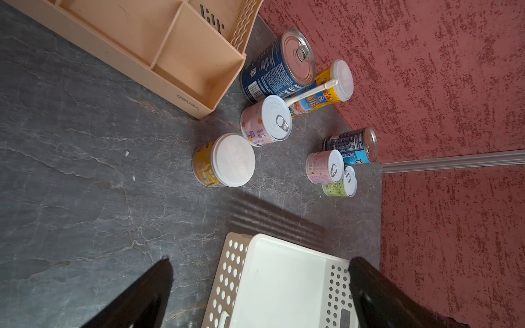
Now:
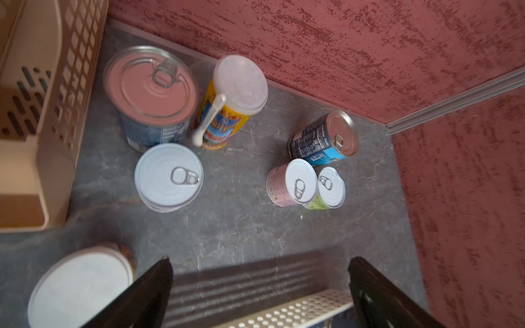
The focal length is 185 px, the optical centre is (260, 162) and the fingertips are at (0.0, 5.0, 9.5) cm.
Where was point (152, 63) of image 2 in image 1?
[298, 43]
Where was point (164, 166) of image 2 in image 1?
[274, 110]
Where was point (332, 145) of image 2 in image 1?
[364, 149]
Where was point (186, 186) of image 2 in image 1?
[281, 129]
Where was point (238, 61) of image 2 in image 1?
[345, 65]
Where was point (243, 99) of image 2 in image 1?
[344, 88]
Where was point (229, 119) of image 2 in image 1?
[325, 98]
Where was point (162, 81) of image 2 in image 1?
[300, 56]
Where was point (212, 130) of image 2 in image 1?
[303, 102]
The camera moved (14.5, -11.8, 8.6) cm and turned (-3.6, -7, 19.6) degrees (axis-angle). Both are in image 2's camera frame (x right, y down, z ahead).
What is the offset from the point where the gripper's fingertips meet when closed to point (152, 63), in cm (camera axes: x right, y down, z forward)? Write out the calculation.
Match in image 1: (298, 43)
Lens distortion: small
With the camera's turn undone = (298, 43) rotated by (3.6, 7, -19.6) degrees = (276, 13)
Shift in x = 276 - 152 = 124 px
Pixels from centre = 276 - 260 = 16 px
Depth = (focal length * move right - pixels from centre * move ahead) / shift = (185 * 14.5 - 16 * 8.6) / 124 = (2682.5 - 137.6) / 124 = 2544.9 / 124 = 20.5 cm
Right of the camera ~ -12.0 cm
Down from the camera ~ -10.4 cm
Offset = (right, down, depth) - fingertips = (-12.0, -10.4, 20.5) - (0.0, 5.0, 9.5) = (-12.0, -15.4, 11.0) cm
Between the fingers? no
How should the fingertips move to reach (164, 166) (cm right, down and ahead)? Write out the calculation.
Match in image 1: (274, 110)
Lens distortion: small
With the camera's turn undone = (274, 110) rotated by (3.6, 7, -19.6) degrees = (276, 91)
Shift in x = 276 - 164 = 112 px
Pixels from centre = 276 - 260 = 16 px
Depth = (focal length * move right - pixels from centre * move ahead) / shift = (185 * 14.5 - 16 * 8.6) / 112 = (2682.5 - 137.6) / 112 = 2544.9 / 112 = 22.7 cm
Right of the camera = (x - centre x) * depth / focal length = (164 - 260) * 22.7 / 185 = -11.8 cm
Down from the camera = (y - centre y) * depth / focal length = (166 - 162) * 22.7 / 185 = 0.5 cm
Offset = (right, down, depth) - fingertips = (-11.8, 0.5, 22.7) - (0.0, 5.0, 9.5) = (-11.8, -4.5, 13.2) cm
Between the fingers? no
